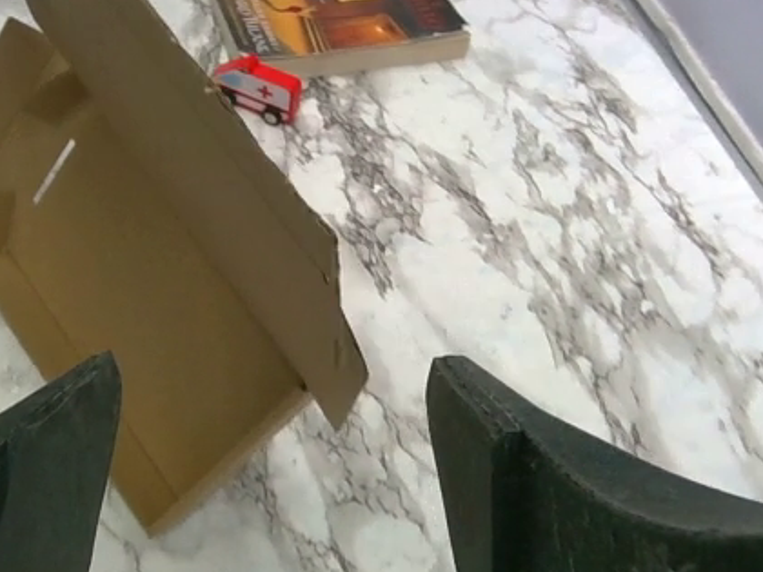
How far should the jaws open to grab the red toy ambulance? -> 1.4 inches
Between the red toy ambulance and the box, which is at greater depth? -> the red toy ambulance
Please tell me the depth of the dark book as seen from the camera. -> 23.6 inches
Could you work out the distance between the dark book at column 371, row 13 and the red toy ambulance at column 255, row 86? -> 5.7 inches
How long is the red toy ambulance from one end to the other? -> 2.5 inches
